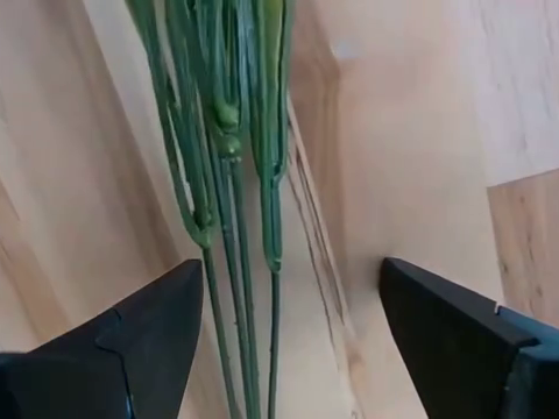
### Tell me which of the surface at (125, 328) and the surface at (15, 99) is more distant from the lens. Tell me briefly.
My answer is the surface at (15, 99).

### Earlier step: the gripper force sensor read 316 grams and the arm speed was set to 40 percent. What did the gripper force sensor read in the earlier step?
The gripper force sensor read 316 grams.

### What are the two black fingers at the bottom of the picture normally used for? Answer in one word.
Gripping

### Give me the range from the camera to the green stems at (240, 192). Round it. Tell me briefly.
Somewhere near 10 centimetres.

### At what distance from the camera does the surface at (304, 207) appear? Round it. Tell me briefly.
The surface at (304, 207) sits about 10 centimetres away.

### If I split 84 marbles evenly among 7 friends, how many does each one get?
Each friend gets 12 marbles.

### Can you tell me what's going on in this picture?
A close-up view shows a bunch of thin green stems lying on a light wooden surface, with two black gripper fingers reaching in from the bottom.

### depth from camera for the surface at (376, 127)
Round it. Tell me briefly.
The depth is 9 centimetres.

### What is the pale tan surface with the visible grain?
It looks like a wooden surface, such as a tabletop or floor.

